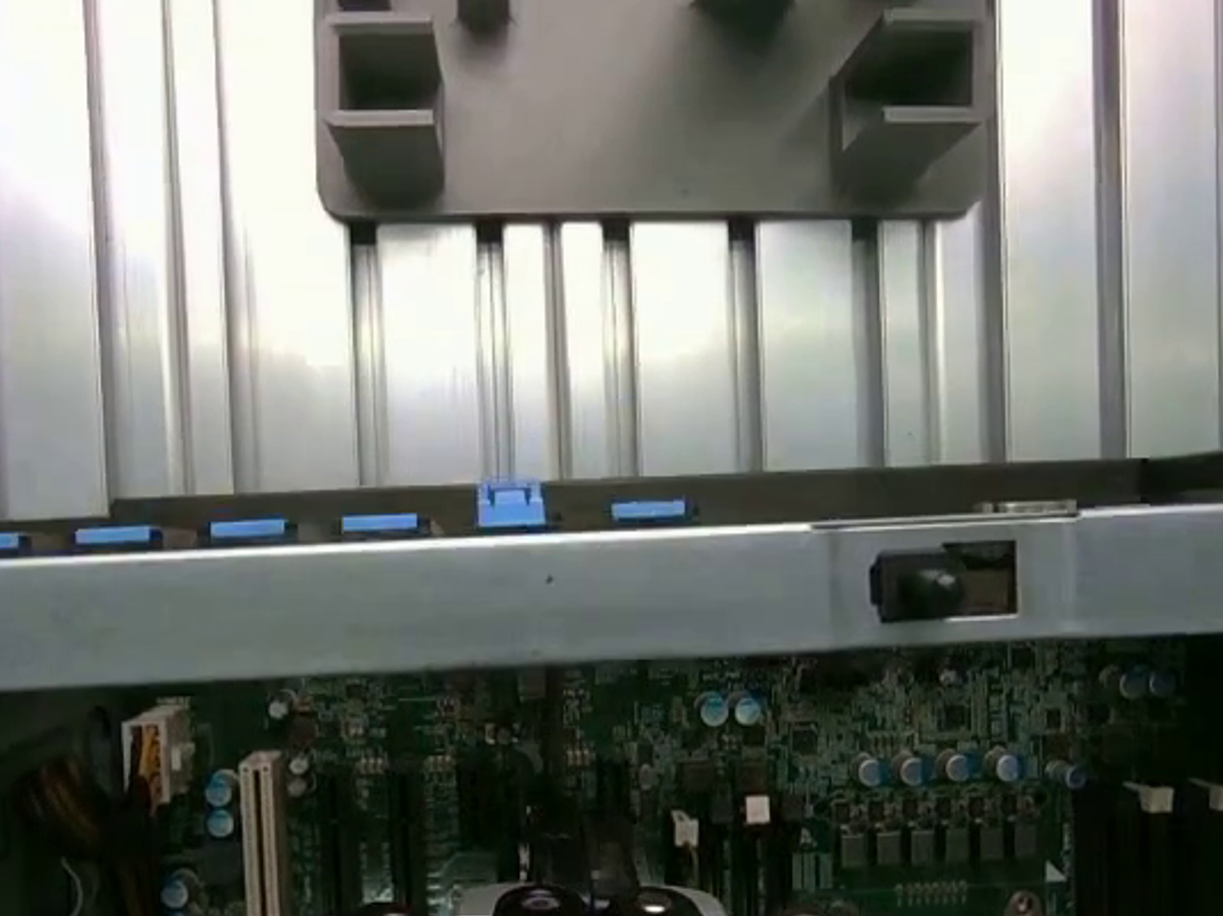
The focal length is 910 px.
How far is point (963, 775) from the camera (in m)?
0.261
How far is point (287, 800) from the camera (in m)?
0.263
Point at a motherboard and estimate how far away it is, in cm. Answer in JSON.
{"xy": [896, 784], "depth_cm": 26.7}
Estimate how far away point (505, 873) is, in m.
0.265
